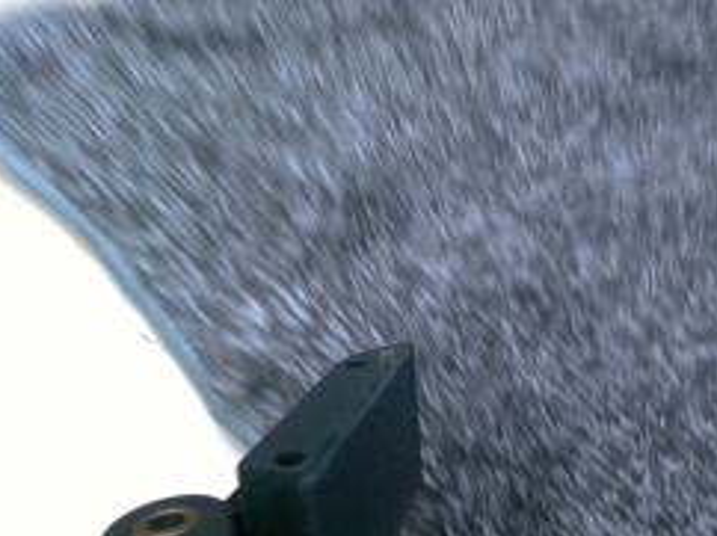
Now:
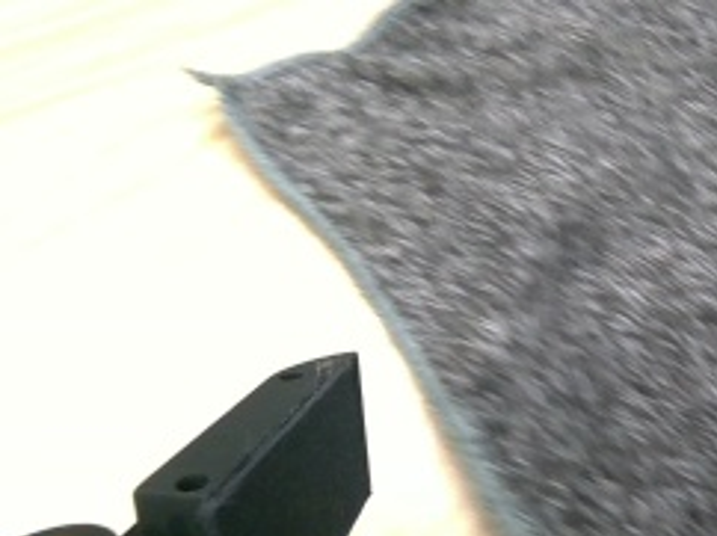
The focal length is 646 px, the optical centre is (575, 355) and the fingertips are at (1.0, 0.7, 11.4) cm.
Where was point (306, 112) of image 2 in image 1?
[47, 74]
